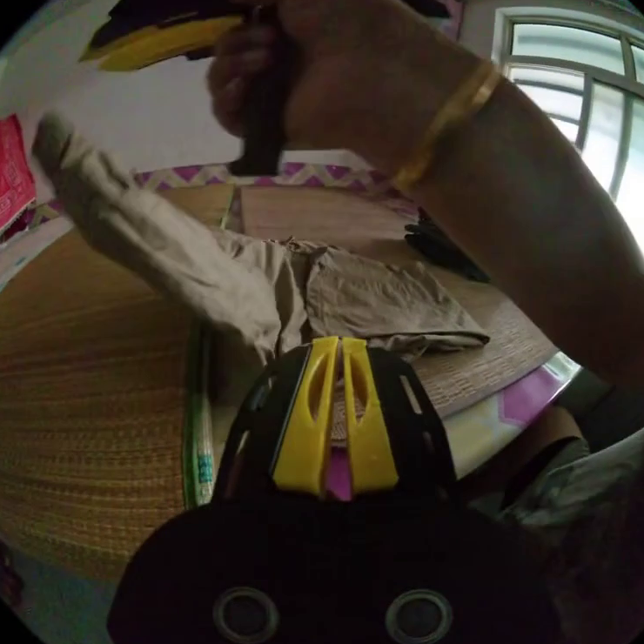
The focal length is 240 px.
What's the distance to the point at 278,199 from the camera position? Report lengths in feet. Roughly is fine. -> 4 ft
What's the distance to the point at 305,186 from the camera position? Report lengths in feet. Roughly is fine. -> 6 ft
What's the distance to the point at 212,183 from the camera position? Report lengths in feet. Roughly is fine. -> 5 ft
What's the distance to the point at 241,206 from the camera position? Report lengths in feet. Roughly is fine. -> 4 ft
What's the distance to the point at 189,172 from the camera position? Report lengths in feet. Roughly is fine. -> 5 ft
